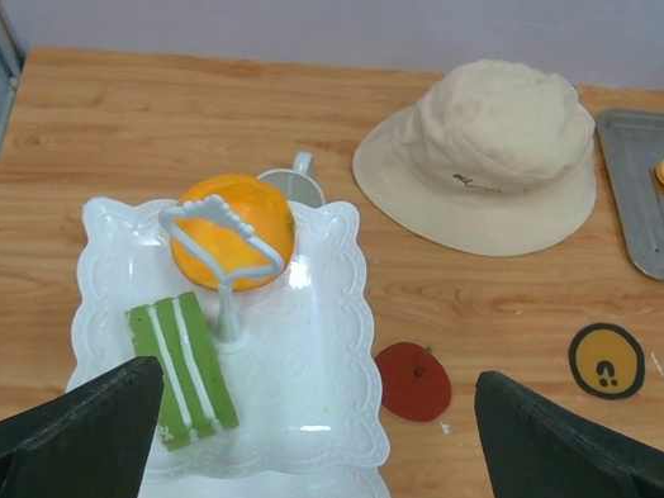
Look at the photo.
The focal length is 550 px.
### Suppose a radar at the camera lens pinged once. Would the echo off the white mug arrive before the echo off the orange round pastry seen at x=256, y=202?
no

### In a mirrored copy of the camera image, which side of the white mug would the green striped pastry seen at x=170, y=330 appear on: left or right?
right

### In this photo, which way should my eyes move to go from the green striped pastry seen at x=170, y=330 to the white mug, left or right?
right

